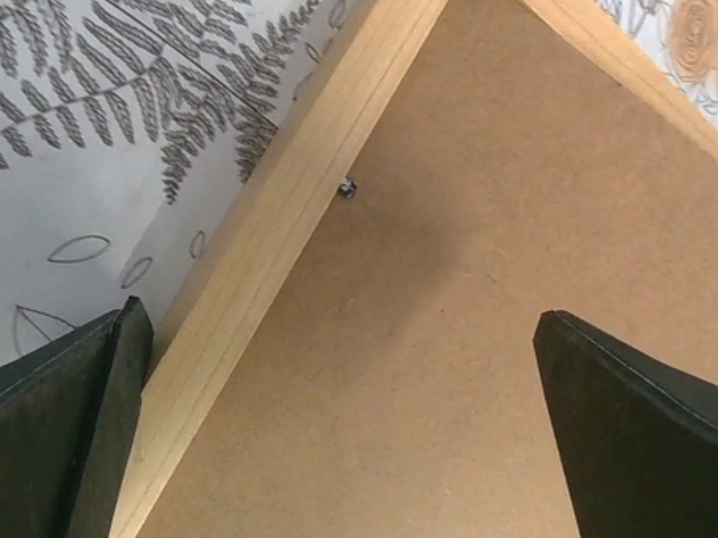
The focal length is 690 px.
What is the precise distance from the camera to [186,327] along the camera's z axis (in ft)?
0.49

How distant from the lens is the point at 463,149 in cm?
18.2

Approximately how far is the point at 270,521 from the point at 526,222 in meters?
0.11

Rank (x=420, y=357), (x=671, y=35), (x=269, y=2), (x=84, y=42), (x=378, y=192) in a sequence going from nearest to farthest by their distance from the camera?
1. (x=84, y=42)
2. (x=269, y=2)
3. (x=378, y=192)
4. (x=420, y=357)
5. (x=671, y=35)

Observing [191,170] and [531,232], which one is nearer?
[191,170]

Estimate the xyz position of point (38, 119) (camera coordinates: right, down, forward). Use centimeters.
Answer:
(-6.2, -2.9, 13.0)

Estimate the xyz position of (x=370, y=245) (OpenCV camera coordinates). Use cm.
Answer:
(0.3, -0.6, 17.4)

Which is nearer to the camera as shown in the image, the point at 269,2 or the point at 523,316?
the point at 269,2

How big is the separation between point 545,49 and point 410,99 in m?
0.04

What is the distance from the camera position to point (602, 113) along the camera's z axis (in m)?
0.20

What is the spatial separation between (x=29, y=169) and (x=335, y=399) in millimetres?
94

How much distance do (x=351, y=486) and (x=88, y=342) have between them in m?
0.10

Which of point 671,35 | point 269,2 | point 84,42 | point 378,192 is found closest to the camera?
point 84,42

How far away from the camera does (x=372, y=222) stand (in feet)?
0.57

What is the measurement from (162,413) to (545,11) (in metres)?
0.14

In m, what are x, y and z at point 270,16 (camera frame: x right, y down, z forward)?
(-0.020, -0.058, 0.153)

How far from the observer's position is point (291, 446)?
0.590 feet

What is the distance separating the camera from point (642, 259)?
8.98 inches

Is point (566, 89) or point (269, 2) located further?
point (566, 89)

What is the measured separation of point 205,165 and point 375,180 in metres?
0.04

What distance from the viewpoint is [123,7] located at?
13.4 centimetres

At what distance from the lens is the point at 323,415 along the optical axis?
0.596 ft

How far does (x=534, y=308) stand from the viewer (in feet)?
0.69
